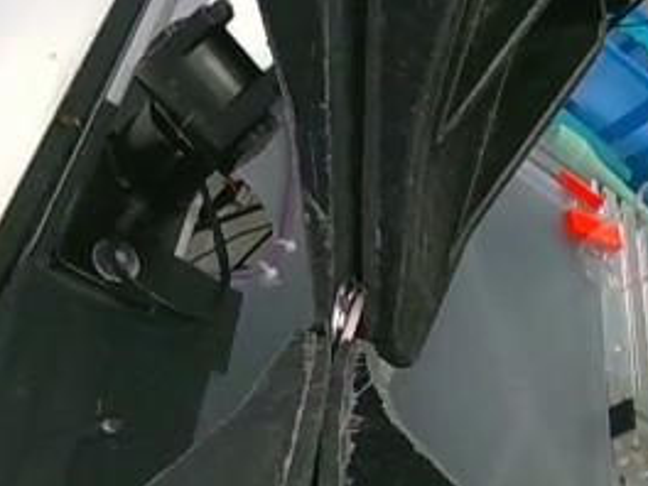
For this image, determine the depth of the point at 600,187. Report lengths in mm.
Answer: 1052 millimeters
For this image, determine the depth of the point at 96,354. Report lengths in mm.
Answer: 554 millimeters
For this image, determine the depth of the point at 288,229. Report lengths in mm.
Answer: 708 millimeters
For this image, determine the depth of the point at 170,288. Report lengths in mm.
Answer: 601 millimeters
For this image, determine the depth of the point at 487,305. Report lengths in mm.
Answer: 817 millimeters
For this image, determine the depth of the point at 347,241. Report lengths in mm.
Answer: 154 millimeters
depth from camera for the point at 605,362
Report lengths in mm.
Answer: 884 millimeters
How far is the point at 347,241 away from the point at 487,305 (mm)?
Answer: 679 millimeters
